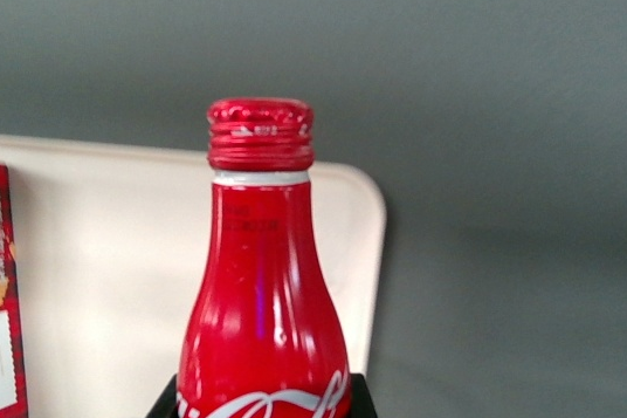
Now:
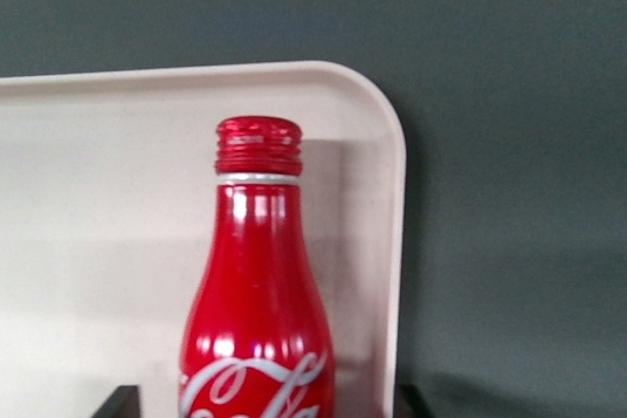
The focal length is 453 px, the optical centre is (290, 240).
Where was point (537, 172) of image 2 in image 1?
[453, 235]
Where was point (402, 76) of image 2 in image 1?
[386, 175]
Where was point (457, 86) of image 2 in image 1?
[415, 184]
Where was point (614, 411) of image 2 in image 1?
[483, 366]
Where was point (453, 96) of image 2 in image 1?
[412, 189]
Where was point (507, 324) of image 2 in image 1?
[431, 316]
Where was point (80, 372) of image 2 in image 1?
[177, 329]
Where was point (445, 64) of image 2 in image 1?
[409, 172]
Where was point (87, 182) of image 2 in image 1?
[195, 213]
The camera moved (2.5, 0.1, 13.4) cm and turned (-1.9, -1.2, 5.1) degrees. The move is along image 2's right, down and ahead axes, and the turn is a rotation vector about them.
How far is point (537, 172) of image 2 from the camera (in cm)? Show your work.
In image 1: (453, 235)
Lens distortion: small
Corrected for the turn = (453, 235) rotated by (1.9, 1.2, -5.1) degrees = (462, 205)
Shift in x = 462 - 537 = -75 px
Pixels from centre = 462 - 290 = 172 px
Depth = (focal length × move right - pixels from centre × move ahead) / shift = (453 × 2.5 - 172 × 13.4) / (-75) = (1132.5 - 2304.8) / (-75) = -1172.3 / (-75) = 15.6 cm
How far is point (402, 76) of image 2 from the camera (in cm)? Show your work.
In image 1: (386, 175)
Lens distortion: small
Corrected for the turn = (386, 175) rotated by (1.9, 1.2, -5.1) degrees = (390, 150)
Shift in y = 150 - 76 = 74 px
Pixels from centre = 150 - 240 = -90 px
Depth = (focal length × move down - pixels from centre × move ahead) / shift = (453 × 0.1 - (-90) × 13.4) / 74 = (45.3 - (-1206)) / 74 = 1251.3 / 74 = 16.9 cm
